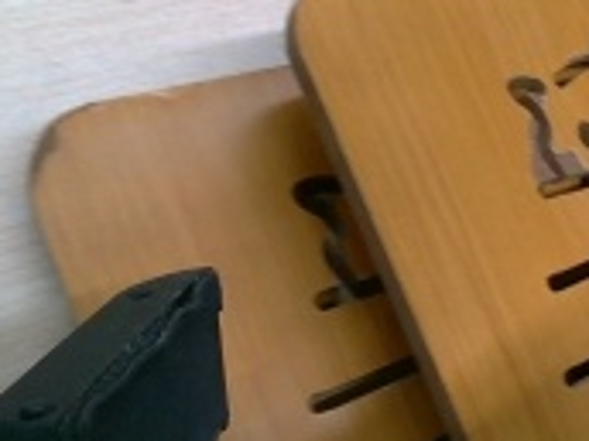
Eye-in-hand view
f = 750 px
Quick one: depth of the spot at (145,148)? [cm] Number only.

12.8

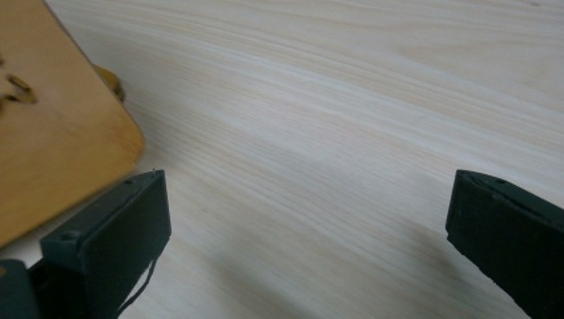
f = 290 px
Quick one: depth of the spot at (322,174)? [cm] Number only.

12.3

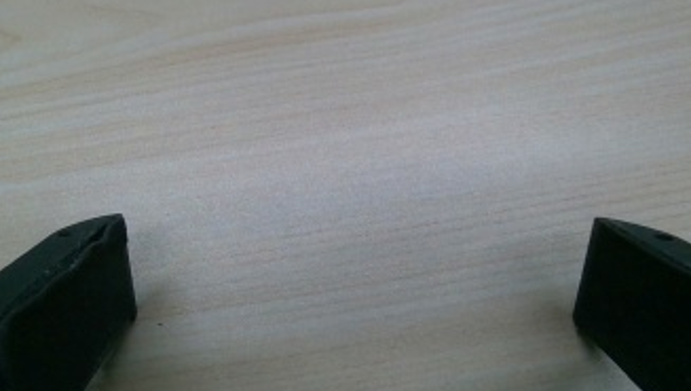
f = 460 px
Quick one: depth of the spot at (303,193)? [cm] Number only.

11.0

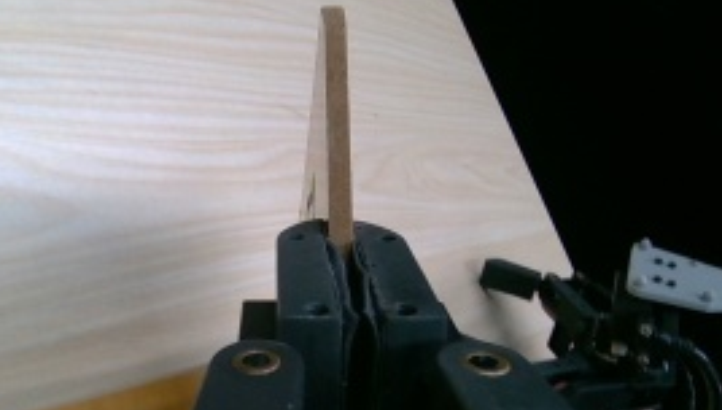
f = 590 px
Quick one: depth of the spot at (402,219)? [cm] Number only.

41.4

